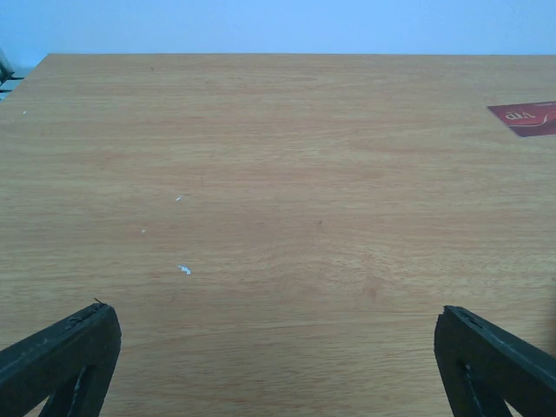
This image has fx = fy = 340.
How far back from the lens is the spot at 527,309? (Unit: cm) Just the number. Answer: 19.2
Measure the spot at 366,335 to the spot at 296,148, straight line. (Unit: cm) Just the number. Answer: 16.3
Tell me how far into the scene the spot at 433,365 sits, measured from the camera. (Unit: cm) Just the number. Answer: 17.0
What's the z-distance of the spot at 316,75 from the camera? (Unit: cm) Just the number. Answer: 38.4
